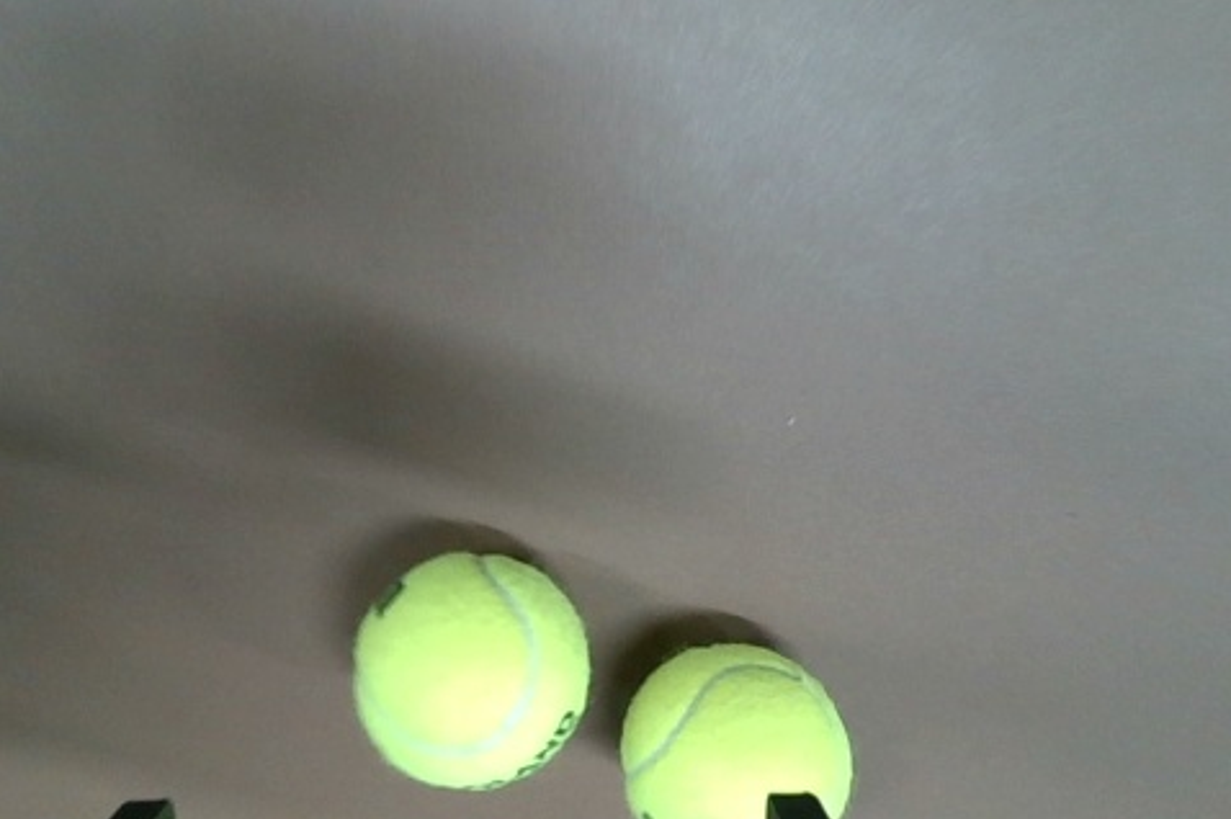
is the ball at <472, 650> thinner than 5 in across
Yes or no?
yes
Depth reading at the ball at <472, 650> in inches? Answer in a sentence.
The z-distance from the camera to the ball at <472, 650> is 9.9 in.
